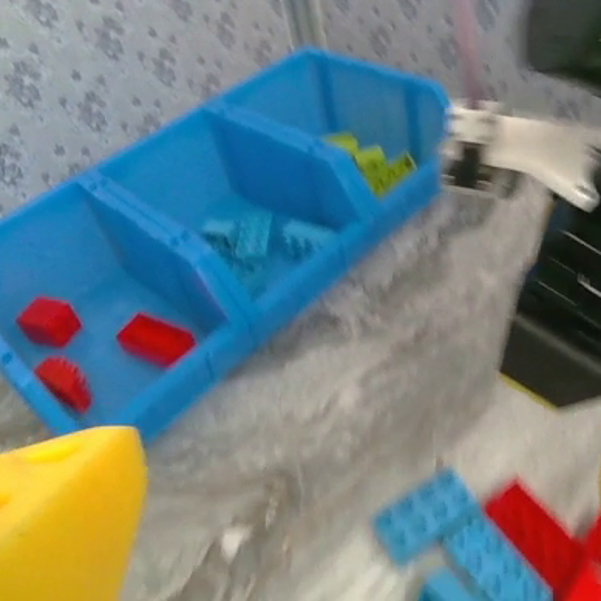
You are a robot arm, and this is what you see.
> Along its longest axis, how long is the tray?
I'd put the tray at 45.3 centimetres.
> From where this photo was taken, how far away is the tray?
Its depth is about 47.3 centimetres.
